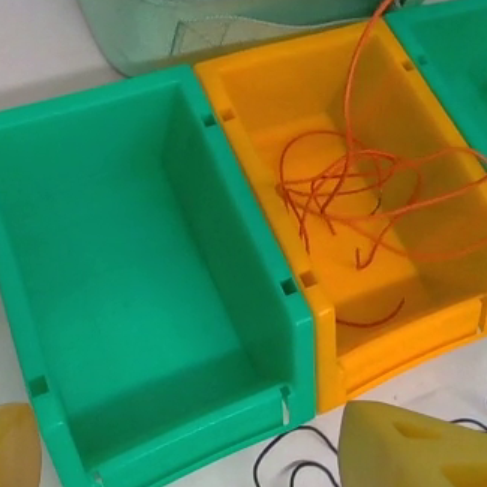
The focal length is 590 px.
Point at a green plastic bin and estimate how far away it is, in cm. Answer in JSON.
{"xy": [159, 318], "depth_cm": 31.9}
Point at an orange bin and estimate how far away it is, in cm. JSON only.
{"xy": [273, 93], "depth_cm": 33.9}
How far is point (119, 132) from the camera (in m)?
0.305
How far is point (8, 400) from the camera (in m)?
0.293
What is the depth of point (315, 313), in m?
0.253
